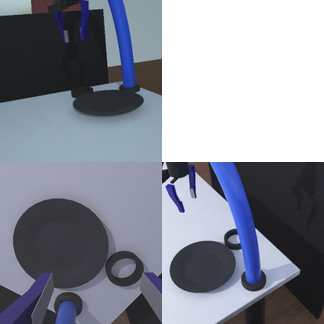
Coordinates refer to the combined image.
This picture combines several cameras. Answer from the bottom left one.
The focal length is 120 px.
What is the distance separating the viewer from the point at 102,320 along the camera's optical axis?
1.405ft

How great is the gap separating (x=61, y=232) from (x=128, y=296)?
0.289 metres

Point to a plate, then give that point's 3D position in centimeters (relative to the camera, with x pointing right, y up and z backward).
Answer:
[61, 242], at (-5.3, 0.2, -33.9)

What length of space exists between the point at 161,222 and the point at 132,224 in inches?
2.91

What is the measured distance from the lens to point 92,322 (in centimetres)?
43.2

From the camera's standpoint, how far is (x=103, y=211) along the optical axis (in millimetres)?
313

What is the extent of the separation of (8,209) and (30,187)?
0.082 metres

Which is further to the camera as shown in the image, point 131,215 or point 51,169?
point 131,215

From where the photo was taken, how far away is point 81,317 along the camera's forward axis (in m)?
0.426

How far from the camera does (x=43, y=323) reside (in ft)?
2.223

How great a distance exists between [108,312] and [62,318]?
170mm

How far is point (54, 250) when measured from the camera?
0.347m

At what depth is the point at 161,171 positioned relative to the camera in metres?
0.281

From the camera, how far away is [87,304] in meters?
0.408

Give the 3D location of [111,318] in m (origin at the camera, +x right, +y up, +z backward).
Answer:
(0.105, -0.257, -0.424)

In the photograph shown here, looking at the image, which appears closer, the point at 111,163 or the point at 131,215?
the point at 111,163

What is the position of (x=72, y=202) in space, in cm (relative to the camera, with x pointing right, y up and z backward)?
(-2.0, 9.3, -29.0)
